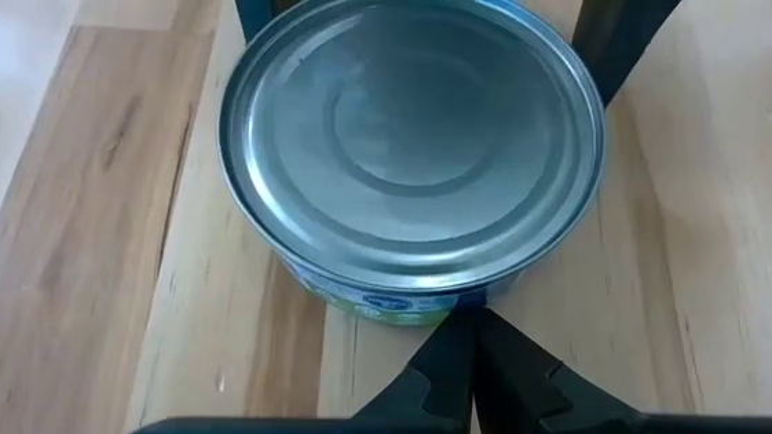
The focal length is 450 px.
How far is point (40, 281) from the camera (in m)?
0.116
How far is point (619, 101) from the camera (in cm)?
15.8
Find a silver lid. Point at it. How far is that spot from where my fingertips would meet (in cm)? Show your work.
Where the fingertips would meet: at (475, 330), depth ≈ 11.0 cm
Silver lid: at (413, 126), depth ≈ 9.6 cm
Ahead = object depth - fingertip depth = 9.6 - 11.0 = -1.4 cm
Right of the fingertips ≈ -1.4 cm
Down from the fingertips ≈ -4.6 cm
Distance = √(ahead² + right² + down²) = √((-1.4)² + (-1.4)² + (-4.6)²) = 5.0 cm
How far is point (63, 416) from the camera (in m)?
0.106
